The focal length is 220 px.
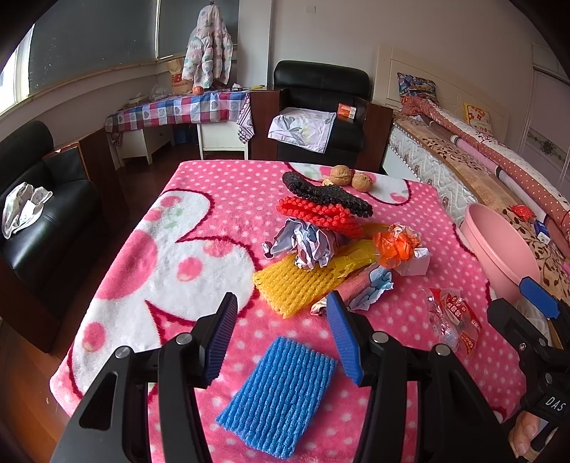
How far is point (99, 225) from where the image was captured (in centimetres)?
80.3

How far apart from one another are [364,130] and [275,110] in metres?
0.578

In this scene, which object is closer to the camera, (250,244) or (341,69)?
(250,244)

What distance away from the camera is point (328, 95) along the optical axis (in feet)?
4.705

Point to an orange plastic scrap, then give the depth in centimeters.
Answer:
(395, 245), 19.9 centimeters

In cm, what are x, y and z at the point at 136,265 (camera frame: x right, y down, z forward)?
(-16.9, 2.8, 21.1)

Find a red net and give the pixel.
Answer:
(321, 213)

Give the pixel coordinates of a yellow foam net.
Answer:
(303, 285)

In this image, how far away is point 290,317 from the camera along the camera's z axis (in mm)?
188

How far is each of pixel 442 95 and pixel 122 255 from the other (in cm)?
237.6

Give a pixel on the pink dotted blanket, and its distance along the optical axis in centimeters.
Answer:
(200, 192), 32.4 centimeters

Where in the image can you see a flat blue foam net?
(281, 395)

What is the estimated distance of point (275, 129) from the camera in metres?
1.247

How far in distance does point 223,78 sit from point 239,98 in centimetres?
47.9

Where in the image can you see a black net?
(328,195)

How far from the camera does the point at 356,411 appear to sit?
0.125 m

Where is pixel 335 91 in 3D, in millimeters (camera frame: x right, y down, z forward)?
(420, -1221, 1443)

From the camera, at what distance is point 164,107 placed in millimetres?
1194

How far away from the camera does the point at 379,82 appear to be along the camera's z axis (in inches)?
54.02

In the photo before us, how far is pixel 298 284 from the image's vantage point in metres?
0.201

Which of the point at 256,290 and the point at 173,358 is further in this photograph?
the point at 256,290

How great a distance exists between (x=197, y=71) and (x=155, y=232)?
1636 mm

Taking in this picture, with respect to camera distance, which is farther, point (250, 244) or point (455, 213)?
point (455, 213)
